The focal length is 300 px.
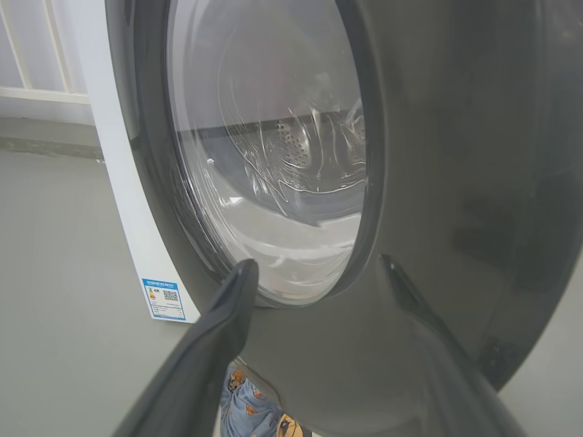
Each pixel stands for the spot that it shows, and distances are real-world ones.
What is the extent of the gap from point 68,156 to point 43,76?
1.122 feet

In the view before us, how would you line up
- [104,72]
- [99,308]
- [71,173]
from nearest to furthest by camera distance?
[104,72] < [99,308] < [71,173]

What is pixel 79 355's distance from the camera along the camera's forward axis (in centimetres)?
59.3

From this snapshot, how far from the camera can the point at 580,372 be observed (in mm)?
573

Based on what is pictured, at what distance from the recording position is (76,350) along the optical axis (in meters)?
0.60

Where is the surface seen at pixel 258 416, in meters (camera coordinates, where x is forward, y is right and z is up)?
(0.445, -0.047, -0.286)

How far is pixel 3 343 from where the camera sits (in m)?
0.60

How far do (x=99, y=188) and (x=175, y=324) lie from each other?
728 millimetres

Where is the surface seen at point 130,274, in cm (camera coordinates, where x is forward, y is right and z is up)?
(77.4, -38.7, -13.6)

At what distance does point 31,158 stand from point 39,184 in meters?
0.25

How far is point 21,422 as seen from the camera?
1.601 ft

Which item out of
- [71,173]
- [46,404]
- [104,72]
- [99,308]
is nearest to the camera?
[104,72]

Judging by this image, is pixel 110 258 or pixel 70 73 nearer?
pixel 110 258

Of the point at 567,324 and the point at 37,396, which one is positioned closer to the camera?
the point at 37,396

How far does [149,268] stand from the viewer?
565mm

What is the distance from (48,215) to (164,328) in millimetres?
607

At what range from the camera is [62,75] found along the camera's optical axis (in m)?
1.25

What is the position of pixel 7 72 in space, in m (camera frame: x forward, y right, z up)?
(1.280, -1.164, 0.600)

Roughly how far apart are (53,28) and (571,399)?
75.00 inches

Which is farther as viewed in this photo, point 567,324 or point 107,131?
point 567,324

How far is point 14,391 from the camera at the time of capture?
52.7 centimetres

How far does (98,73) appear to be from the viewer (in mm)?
385

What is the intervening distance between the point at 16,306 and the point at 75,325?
0.15m
